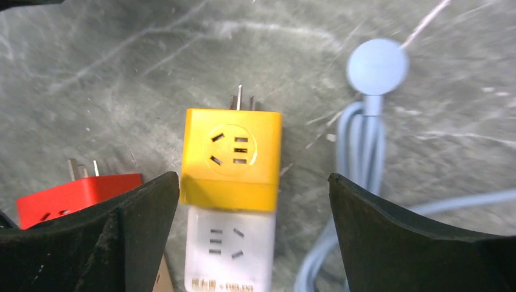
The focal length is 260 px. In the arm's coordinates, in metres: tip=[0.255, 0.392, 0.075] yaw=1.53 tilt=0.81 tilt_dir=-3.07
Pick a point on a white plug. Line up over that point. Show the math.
White plug: at (230, 236)
Where the gripper would land: (253, 176)
Offset right in the picture ≈ -0.016 m
Offset up in the picture ≈ -0.041 m
Picture right, in the arm's axes = (cos(yaw), sin(yaw)) = (cos(1.53), sin(1.53)) = (0.041, 0.999)
Picture up, in the arm's axes = (-sin(yaw), cos(yaw)) = (-0.999, 0.041)
Move = offset right * picture right + offset up * picture up = -0.016 * (0.041, 0.999) + (-0.041) * (-0.999, 0.041) = (0.040, -0.018) m
Target = tip + move = (0.255, 0.392) + (0.040, -0.018) = (0.295, 0.374) m
Distance to move = sqrt(0.040^2 + (-0.018)^2) = 0.044 m
Lined up already (within 0.02 m)? 0.044 >= 0.02, so no
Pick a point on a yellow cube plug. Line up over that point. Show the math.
Yellow cube plug: at (232, 150)
Where the gripper would land: (253, 176)
Offset right in the picture ≈ -0.014 m
Offset up in the picture ≈ 0.014 m
Picture right, in the arm's axes = (cos(yaw), sin(yaw)) = (cos(1.53), sin(1.53)) = (0.041, 0.999)
Picture up, in the arm's axes = (-sin(yaw), cos(yaw)) = (-0.999, 0.041)
Move = offset right * picture right + offset up * picture up = -0.014 * (0.041, 0.999) + 0.014 * (-0.999, 0.041) = (-0.015, -0.013) m
Target = tip + move = (0.255, 0.392) + (-0.015, -0.013) = (0.240, 0.379) m
Distance to move = sqrt((-0.015)^2 + (-0.013)^2) = 0.01985 m
Lined up already (within 0.02 m)? 0.01985 < 0.02, so yes
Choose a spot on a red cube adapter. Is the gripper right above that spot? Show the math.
Red cube adapter: at (65, 199)
Where the gripper would land: (253, 176)
Offset right in the picture ≈ -0.125 m
Offset up in the picture ≈ -0.019 m
Picture right, in the arm's axes = (cos(yaw), sin(yaw)) = (cos(1.53), sin(1.53)) = (0.041, 0.999)
Picture up, in the arm's axes = (-sin(yaw), cos(yaw)) = (-0.999, 0.041)
Move = offset right * picture right + offset up * picture up = -0.125 * (0.041, 0.999) + (-0.019) * (-0.999, 0.041) = (0.014, -0.126) m
Target = tip + move = (0.255, 0.392) + (0.014, -0.126) = (0.269, 0.266) m
Distance to move = sqrt(0.014^2 + (-0.126)^2) = 0.127 m
Lined up (within 0.02 m)? 0.127 >= 0.02, so no
